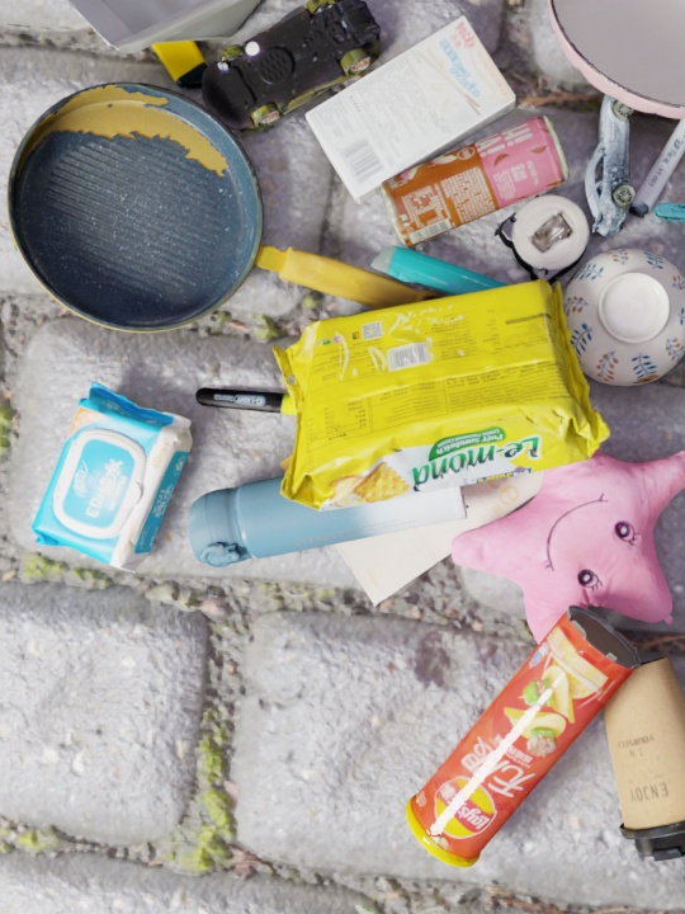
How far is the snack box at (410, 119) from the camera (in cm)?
96.7
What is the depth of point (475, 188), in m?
0.912
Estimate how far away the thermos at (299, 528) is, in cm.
92.9
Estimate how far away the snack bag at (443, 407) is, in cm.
89.6
